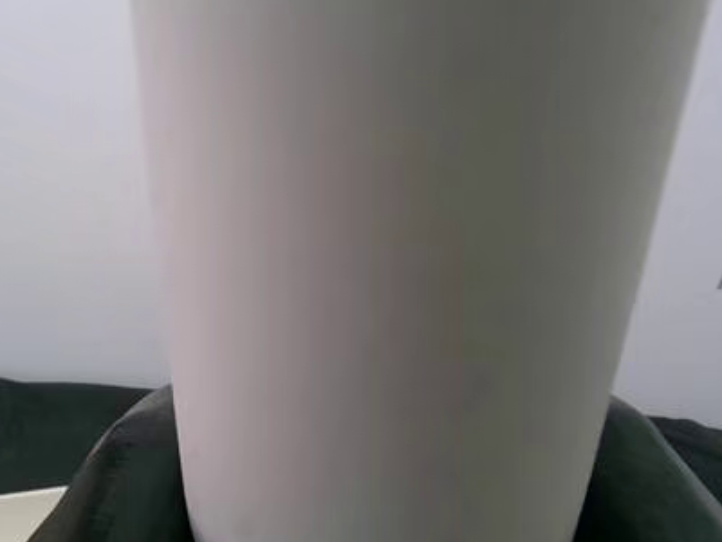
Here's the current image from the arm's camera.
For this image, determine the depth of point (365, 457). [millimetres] 53
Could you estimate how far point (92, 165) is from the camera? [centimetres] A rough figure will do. 38
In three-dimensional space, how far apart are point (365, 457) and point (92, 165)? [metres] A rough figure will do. 0.37
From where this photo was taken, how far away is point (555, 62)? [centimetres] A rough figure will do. 5
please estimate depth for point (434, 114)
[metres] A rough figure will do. 0.05
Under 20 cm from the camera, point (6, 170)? Nope.
